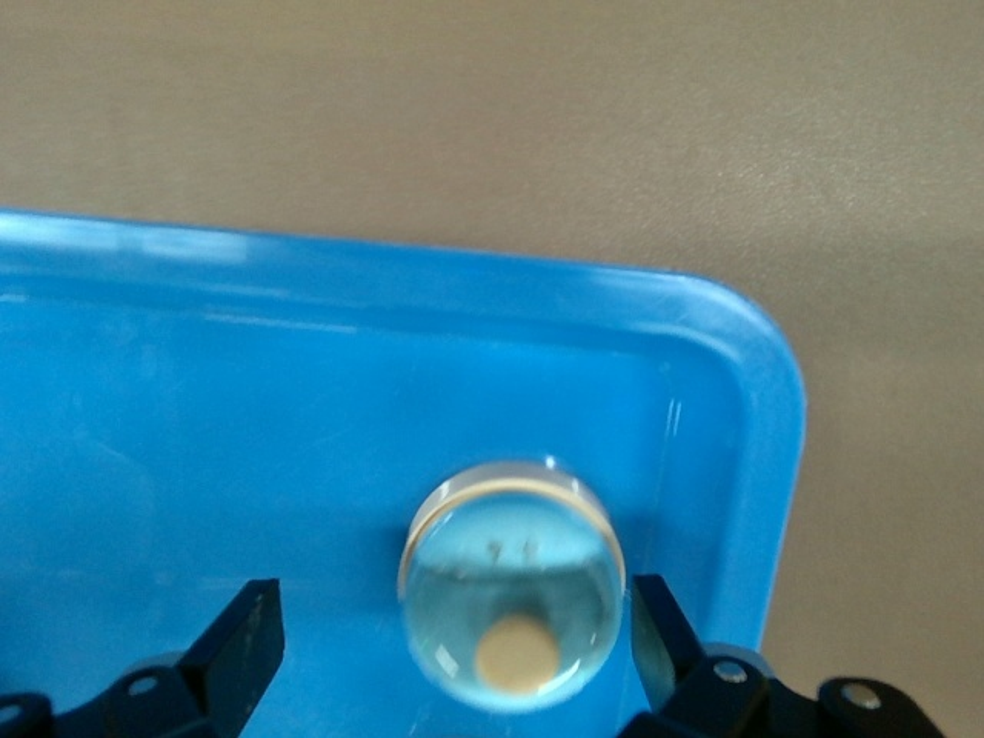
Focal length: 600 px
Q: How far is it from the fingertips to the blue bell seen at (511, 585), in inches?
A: Something like 1.1 in.
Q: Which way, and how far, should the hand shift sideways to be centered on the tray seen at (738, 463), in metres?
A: Just about 0.070 m right.
